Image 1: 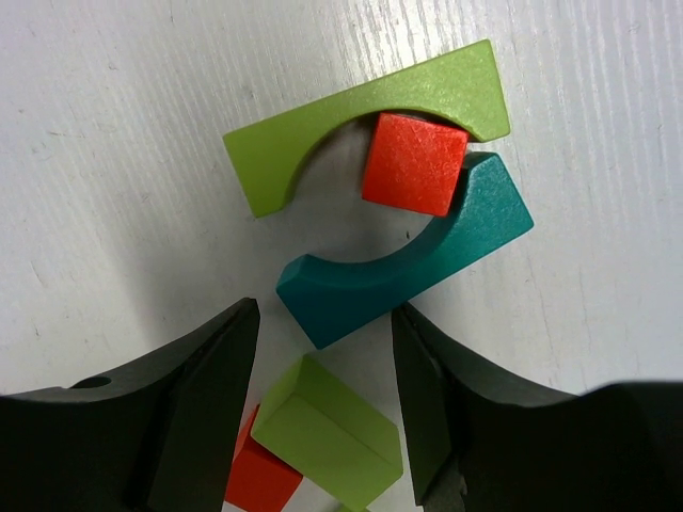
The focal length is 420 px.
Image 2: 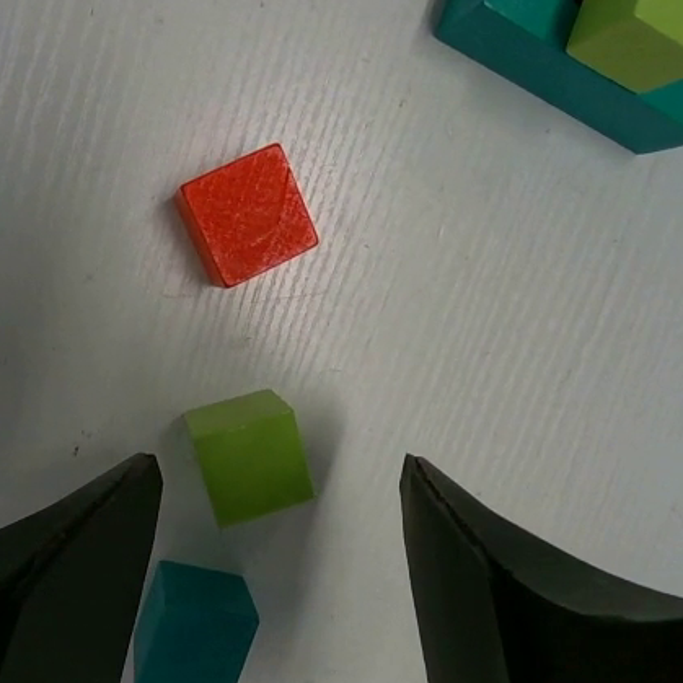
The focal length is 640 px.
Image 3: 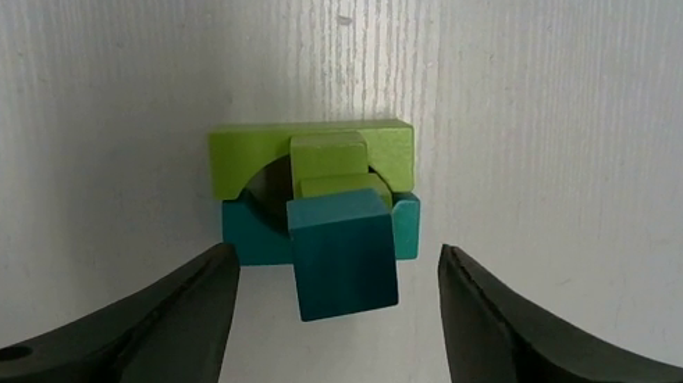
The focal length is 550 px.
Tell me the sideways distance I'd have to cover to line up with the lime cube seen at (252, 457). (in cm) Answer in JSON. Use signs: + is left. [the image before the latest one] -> {"left_cm": 0.6}
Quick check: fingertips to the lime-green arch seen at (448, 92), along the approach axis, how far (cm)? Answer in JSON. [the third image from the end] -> {"answer_cm": 2.3}
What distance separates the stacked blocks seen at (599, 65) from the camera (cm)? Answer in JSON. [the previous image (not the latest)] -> {"answer_cm": 15.3}
